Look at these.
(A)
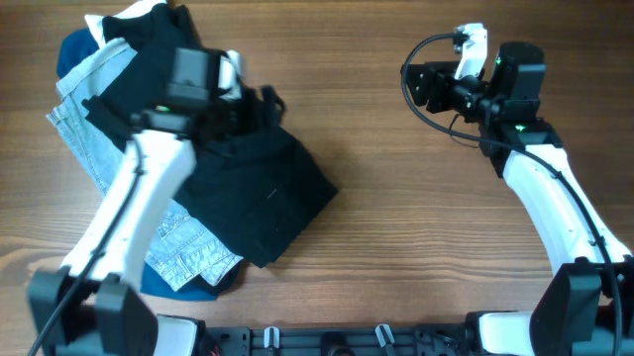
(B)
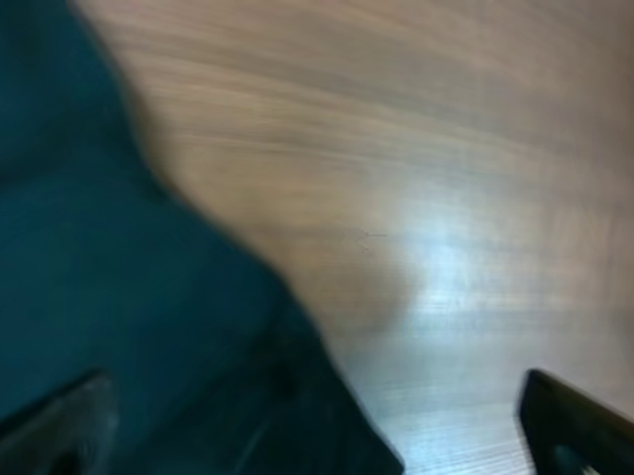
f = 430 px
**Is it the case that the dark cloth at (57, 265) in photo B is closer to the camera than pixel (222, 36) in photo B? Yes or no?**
yes

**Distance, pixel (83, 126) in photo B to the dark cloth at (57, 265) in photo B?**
Just about 7.4 cm.

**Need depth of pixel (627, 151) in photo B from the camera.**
About 46.2 cm from the camera.

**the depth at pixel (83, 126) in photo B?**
I'd say 22.6 cm.

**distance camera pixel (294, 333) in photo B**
Close to 27.8 cm.

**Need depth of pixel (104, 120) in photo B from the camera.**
Estimated at 23.0 cm.

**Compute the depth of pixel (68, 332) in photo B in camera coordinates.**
22.1 cm or so.

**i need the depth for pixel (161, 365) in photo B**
24.2 cm from the camera.

